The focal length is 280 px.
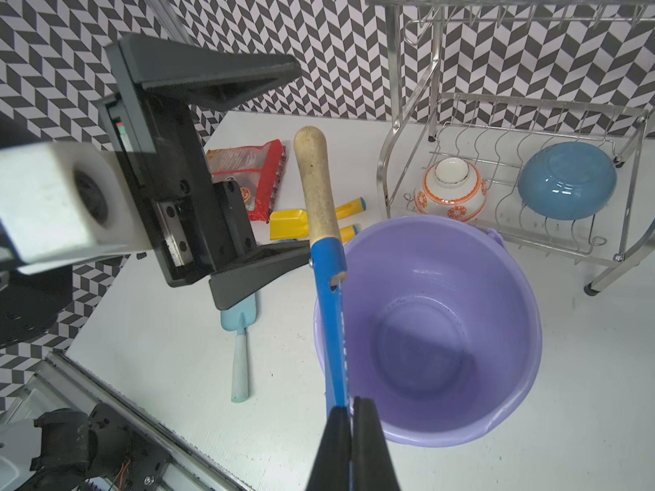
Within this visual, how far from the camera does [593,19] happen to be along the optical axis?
387 millimetres

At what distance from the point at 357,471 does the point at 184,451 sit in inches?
19.71

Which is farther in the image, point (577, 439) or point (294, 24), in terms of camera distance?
point (294, 24)

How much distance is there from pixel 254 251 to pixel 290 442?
334 millimetres

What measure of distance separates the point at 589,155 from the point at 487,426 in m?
0.37

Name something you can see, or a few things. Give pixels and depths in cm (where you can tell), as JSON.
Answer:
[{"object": "yellow scoop", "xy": [289, 223], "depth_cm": 55.9}, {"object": "dark blue trowel", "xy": [332, 306]}, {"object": "lavender bucket", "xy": [513, 340], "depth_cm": 25.1}]

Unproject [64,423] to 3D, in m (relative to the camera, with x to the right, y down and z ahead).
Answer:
(-0.327, 0.206, 0.337)

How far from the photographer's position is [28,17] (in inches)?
19.44

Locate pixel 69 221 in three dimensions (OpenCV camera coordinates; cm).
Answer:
(-7.6, -0.6, 8.3)

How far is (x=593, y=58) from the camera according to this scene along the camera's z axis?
16.62 inches

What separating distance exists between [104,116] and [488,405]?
327mm

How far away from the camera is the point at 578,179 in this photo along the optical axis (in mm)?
358

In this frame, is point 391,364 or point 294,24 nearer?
point 391,364

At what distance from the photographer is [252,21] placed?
60.0 cm

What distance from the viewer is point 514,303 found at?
0.25 meters

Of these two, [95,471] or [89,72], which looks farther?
[89,72]

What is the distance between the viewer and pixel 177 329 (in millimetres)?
531

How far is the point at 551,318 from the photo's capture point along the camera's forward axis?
376mm
